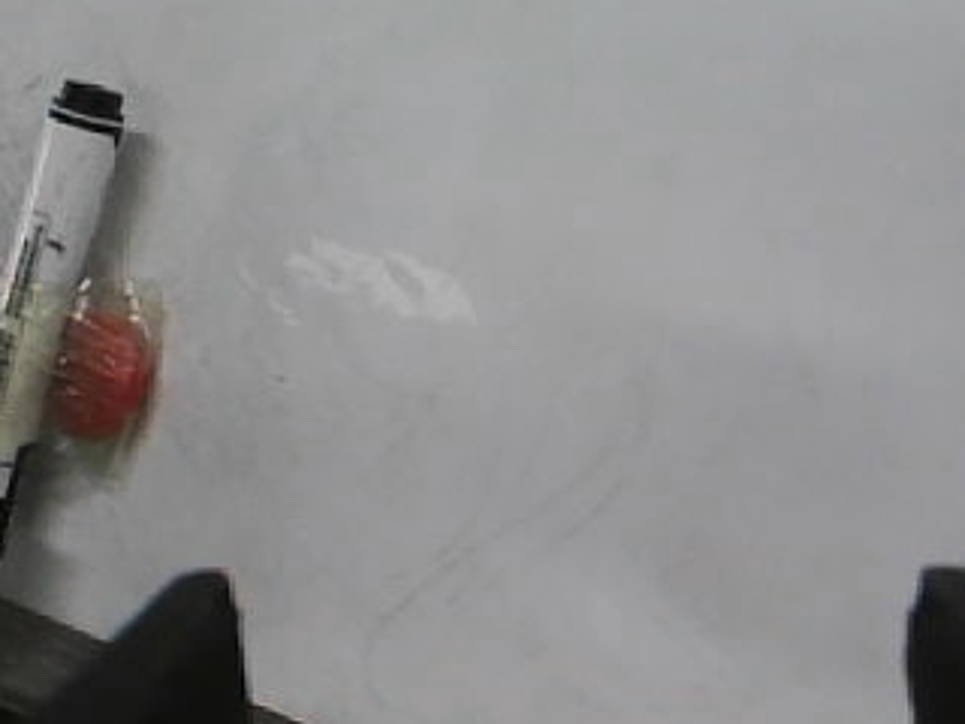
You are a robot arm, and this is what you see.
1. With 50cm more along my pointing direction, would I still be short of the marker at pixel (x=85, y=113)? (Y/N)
N
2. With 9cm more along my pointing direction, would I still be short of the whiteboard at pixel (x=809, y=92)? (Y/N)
Y
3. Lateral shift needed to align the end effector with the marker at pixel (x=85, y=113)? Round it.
4in to the left
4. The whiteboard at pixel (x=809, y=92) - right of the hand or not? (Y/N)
Y
